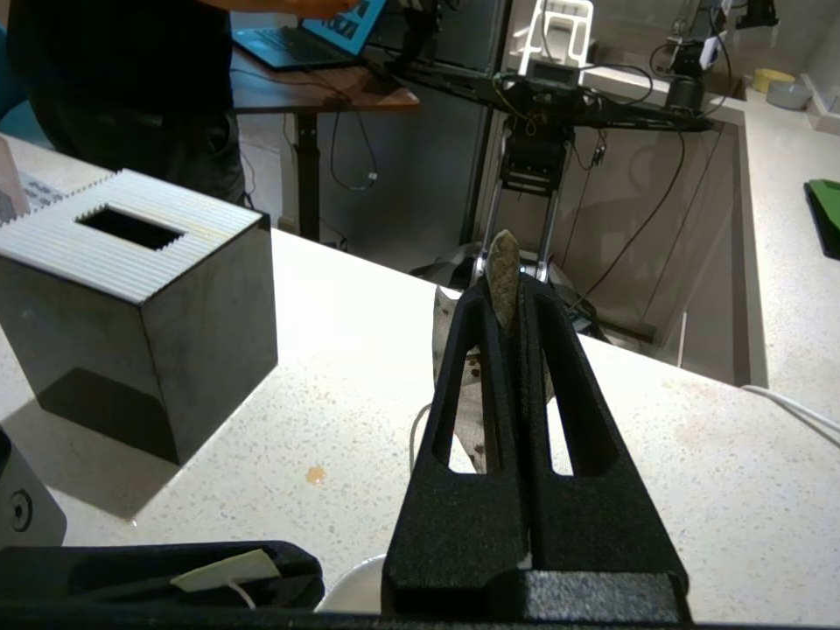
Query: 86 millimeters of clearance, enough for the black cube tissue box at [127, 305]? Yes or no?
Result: No
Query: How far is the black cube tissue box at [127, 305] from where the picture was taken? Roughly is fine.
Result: 33 centimeters or so.
